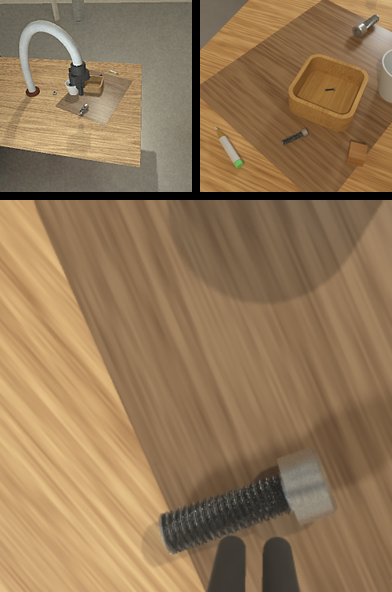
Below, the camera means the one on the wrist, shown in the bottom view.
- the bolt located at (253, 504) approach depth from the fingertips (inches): 3.8
